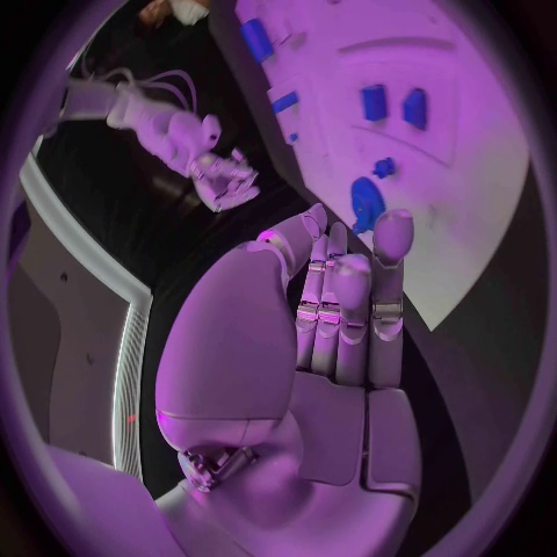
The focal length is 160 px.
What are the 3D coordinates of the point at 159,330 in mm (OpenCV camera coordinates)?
(-1143, 387, 1193)

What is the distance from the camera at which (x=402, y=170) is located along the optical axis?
105mm

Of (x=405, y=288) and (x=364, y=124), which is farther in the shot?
(x=405, y=288)

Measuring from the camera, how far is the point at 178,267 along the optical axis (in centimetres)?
148.5

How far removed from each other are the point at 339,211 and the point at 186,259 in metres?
1.594

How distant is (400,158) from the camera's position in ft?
0.324

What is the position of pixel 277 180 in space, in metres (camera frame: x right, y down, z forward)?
(-0.022, -0.650, 1.198)

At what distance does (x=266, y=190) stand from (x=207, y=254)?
0.651 meters

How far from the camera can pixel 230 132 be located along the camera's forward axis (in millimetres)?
817

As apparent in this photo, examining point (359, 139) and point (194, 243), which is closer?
point (359, 139)

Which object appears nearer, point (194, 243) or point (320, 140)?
point (320, 140)

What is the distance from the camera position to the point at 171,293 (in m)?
1.346

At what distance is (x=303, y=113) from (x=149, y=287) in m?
2.341

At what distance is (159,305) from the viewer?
1402 mm

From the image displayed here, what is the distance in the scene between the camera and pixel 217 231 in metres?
1.310

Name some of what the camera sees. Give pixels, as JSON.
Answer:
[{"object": "board", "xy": [464, 221]}]

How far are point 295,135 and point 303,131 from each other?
0.025m

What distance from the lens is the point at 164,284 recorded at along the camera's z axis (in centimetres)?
154.3
